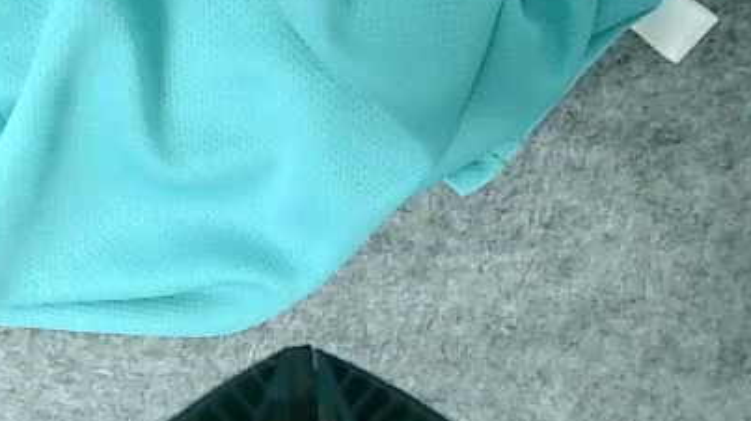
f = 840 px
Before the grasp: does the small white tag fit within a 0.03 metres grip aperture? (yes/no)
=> Yes
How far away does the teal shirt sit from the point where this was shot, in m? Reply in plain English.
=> 0.163 metres or so.
